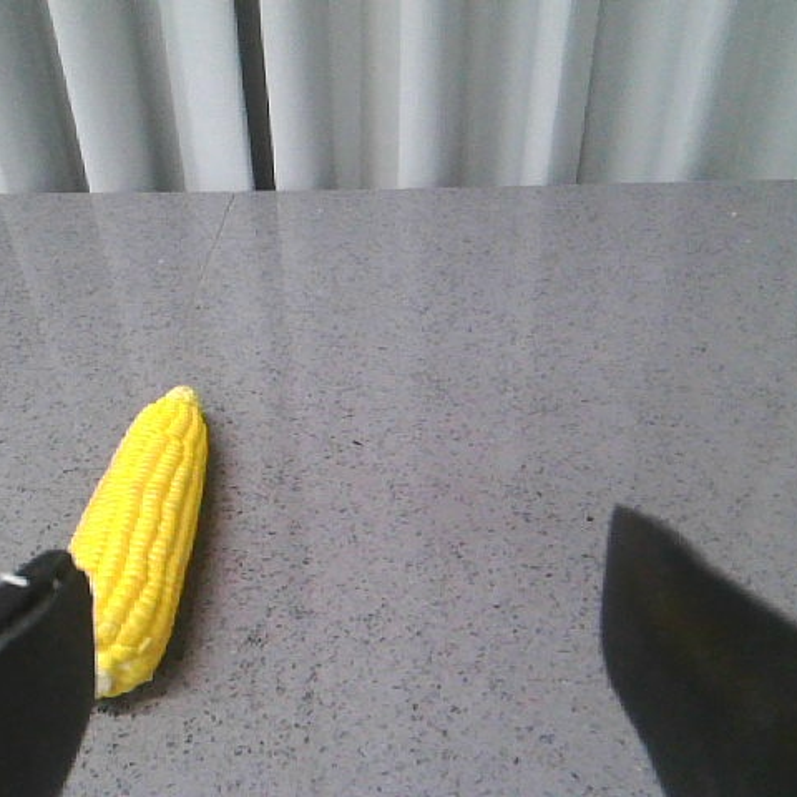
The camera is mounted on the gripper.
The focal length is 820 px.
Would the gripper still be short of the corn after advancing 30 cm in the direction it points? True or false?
false
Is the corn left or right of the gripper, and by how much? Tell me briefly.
Lining my fingers up with the corn takes a sideways move of 8.1 cm left.
